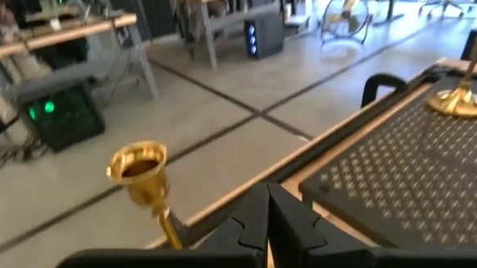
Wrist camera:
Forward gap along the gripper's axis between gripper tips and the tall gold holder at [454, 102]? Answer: 22.4 cm from the fingertips.
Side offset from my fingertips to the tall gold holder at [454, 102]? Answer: My estimate is 24.5 cm to the right.
